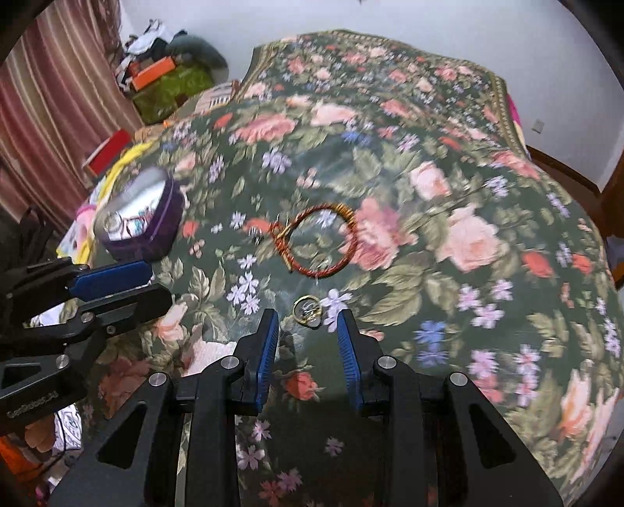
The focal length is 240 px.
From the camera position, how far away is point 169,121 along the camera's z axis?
88.7 cm

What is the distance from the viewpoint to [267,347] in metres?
0.09

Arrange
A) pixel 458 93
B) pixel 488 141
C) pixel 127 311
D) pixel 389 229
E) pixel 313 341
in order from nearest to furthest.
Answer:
1. pixel 127 311
2. pixel 313 341
3. pixel 389 229
4. pixel 488 141
5. pixel 458 93

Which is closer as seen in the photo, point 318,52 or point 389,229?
point 389,229

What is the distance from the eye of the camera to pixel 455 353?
0.278 feet

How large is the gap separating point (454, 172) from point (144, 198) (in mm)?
295

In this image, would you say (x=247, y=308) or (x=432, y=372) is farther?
(x=247, y=308)

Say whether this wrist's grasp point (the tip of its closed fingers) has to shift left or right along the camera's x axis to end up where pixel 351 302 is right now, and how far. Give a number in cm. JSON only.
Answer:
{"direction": "right", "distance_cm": 2.9}

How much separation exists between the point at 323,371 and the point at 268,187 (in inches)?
5.87

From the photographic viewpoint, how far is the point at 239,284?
0.16 m

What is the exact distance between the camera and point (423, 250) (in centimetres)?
14.0

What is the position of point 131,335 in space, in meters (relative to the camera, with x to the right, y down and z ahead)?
(-0.135, 0.060, 0.146)

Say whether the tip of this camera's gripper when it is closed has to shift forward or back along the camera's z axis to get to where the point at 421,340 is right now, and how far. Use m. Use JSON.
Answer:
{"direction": "back", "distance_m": 0.028}

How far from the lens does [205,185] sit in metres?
0.22

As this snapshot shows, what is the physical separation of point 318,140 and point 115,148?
1215mm

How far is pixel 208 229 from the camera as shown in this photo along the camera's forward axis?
197 millimetres

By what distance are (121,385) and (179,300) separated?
0.09m

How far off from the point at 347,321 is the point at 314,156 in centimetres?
14.3

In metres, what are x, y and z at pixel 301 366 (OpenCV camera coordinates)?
(-0.001, 0.062, 0.130)

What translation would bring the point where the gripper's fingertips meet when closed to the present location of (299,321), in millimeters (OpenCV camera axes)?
(-4, 3, 17)

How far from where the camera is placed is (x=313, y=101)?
0.815ft

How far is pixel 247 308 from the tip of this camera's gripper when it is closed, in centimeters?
4.5

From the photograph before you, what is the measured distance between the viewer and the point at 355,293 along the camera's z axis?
0.15 m

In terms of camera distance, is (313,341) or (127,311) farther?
(313,341)

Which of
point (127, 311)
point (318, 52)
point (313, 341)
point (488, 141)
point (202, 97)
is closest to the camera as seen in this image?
point (127, 311)

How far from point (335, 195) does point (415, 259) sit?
0.262ft

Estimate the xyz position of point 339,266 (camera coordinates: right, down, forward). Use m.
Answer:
(0.024, 0.005, 0.162)
